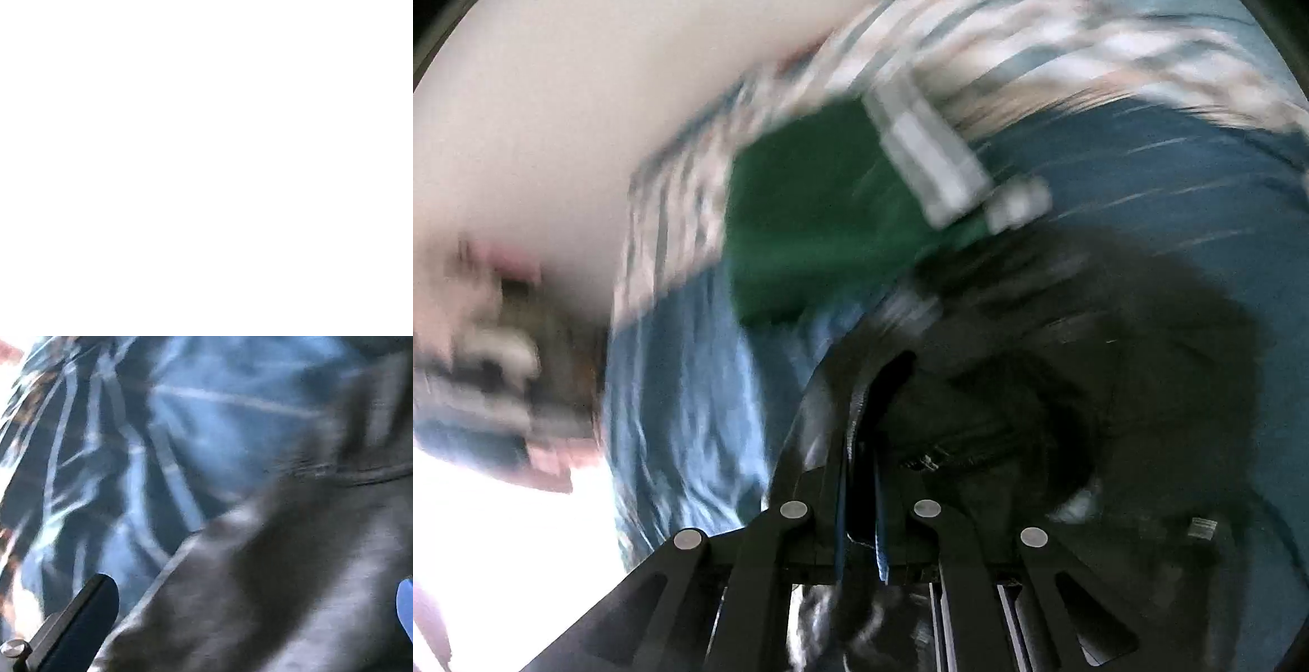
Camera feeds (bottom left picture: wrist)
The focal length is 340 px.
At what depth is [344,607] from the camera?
0.169m

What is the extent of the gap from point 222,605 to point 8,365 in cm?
157.9

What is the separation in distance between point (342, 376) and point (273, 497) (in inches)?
3.73

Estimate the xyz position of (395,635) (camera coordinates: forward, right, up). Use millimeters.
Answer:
(151, 97, -73)

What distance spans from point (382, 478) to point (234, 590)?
0.373 feet

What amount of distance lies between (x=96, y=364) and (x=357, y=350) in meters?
0.263

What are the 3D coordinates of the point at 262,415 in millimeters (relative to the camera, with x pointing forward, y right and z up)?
(230, 39, 62)

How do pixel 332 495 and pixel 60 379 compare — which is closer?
pixel 332 495

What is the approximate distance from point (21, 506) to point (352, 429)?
1.134 feet

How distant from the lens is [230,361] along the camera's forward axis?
25.1cm

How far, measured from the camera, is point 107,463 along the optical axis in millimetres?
294

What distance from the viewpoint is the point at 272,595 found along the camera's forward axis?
0.199 meters

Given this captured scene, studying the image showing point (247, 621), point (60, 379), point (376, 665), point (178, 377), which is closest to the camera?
point (376, 665)

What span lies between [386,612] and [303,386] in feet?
0.511

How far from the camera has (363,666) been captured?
154 mm

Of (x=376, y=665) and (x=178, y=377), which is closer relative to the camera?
(x=376, y=665)

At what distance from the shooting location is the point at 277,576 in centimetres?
20.1

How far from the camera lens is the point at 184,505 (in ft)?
0.801

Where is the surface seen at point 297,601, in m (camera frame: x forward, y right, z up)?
(0.189, 0.052, -0.058)

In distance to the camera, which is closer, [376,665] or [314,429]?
[376,665]

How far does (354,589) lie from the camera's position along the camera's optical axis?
0.169 metres

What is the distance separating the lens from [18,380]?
416 millimetres

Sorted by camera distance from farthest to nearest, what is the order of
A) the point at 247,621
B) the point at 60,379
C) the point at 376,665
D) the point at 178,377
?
the point at 60,379 > the point at 178,377 > the point at 247,621 > the point at 376,665
